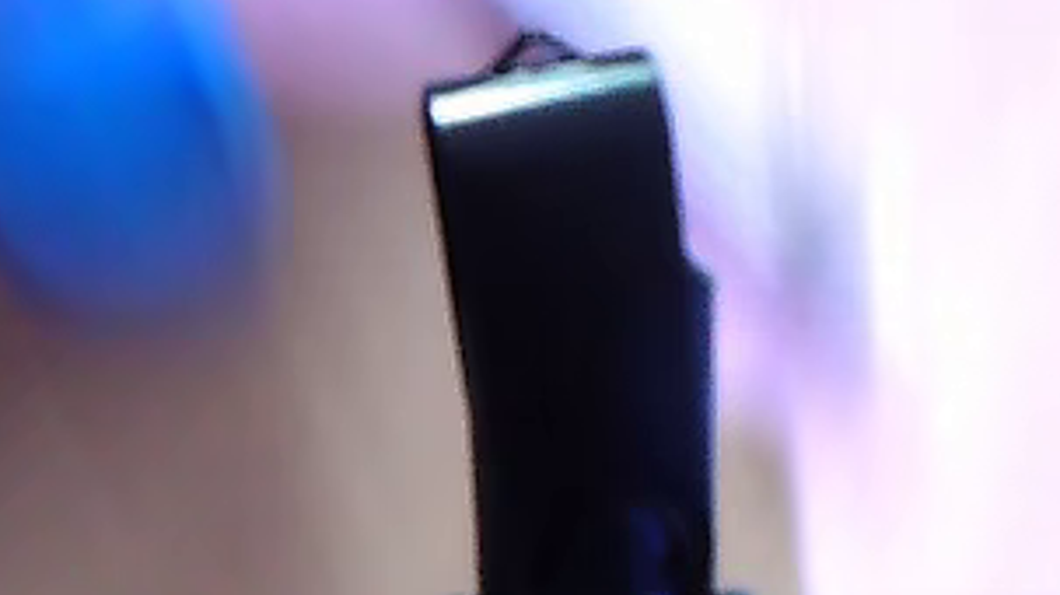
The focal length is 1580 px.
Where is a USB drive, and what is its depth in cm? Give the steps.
Pixel: (575, 460)
Endpoints: (473, 468), (713, 443)
Span in the image = sqrt((713 - 473)^2 + (468 - 443)^2) = 241 px
True span ≈ 1.8 cm
Depth = focal length * true span / span in the image = 1580 * 1.8 / 241 = 11.8 cm
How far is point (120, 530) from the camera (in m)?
0.21
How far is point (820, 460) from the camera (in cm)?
21.7
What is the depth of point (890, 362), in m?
0.22
